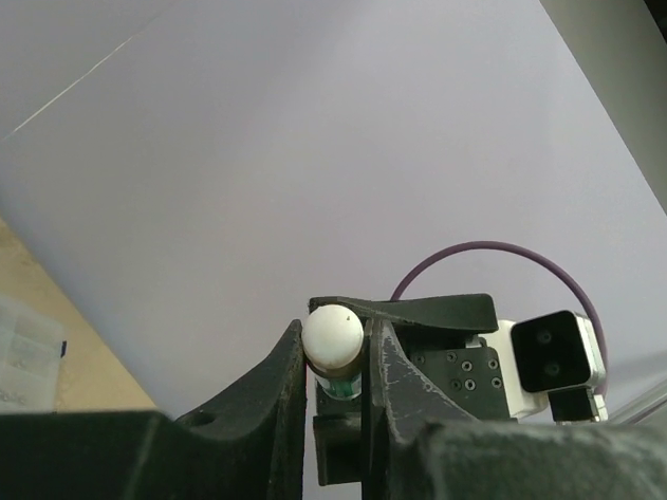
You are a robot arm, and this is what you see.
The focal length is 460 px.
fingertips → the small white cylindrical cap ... 2.2 centimetres
